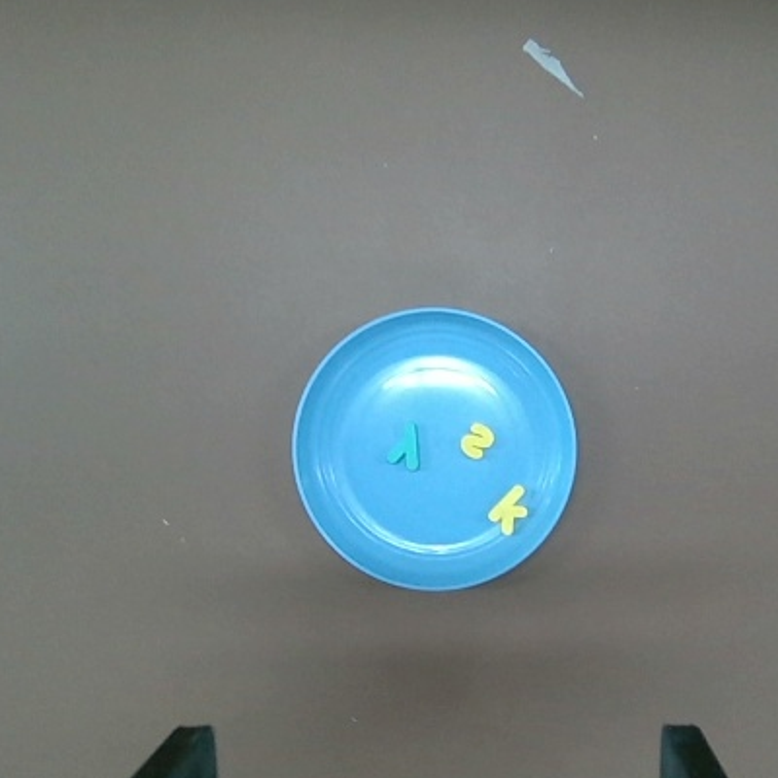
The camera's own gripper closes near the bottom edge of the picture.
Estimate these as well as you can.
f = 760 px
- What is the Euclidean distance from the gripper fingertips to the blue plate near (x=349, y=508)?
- Close to 0.390 metres.
